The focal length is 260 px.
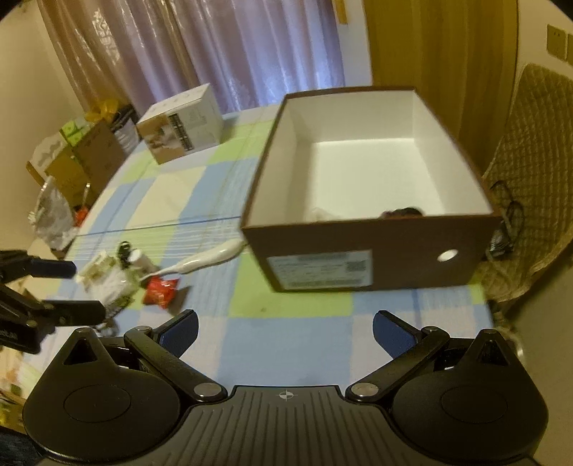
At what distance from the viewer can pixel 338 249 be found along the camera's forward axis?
0.808 feet

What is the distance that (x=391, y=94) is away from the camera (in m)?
0.407

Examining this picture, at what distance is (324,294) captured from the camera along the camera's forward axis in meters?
0.311

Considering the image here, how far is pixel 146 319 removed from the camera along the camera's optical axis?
34.1 centimetres

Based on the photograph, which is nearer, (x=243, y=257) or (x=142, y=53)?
(x=243, y=257)

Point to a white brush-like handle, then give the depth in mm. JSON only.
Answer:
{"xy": [211, 256], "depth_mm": 374}

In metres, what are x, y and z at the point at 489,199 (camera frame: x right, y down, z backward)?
(0.198, -0.047, -0.203)

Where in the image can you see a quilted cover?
(529, 161)

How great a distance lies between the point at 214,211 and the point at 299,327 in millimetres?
263

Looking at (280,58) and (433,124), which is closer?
(433,124)

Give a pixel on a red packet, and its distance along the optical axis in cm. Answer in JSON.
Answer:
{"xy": [161, 290], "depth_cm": 33.6}

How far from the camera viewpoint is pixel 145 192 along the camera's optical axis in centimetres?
55.9

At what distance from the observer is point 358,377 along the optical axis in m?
0.242

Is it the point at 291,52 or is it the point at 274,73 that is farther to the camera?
the point at 274,73

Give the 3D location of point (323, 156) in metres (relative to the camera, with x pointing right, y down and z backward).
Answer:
(0.070, -0.172, -0.483)

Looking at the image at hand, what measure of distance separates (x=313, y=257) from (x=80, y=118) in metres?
1.674

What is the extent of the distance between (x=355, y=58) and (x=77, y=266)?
3.540ft

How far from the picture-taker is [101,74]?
1.238 metres

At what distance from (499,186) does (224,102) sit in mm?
1531

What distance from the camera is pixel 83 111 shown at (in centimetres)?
140.8

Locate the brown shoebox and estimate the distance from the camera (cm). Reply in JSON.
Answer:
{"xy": [412, 257], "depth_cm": 24.3}

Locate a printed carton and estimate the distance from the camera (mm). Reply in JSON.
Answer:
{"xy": [182, 128], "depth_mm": 562}
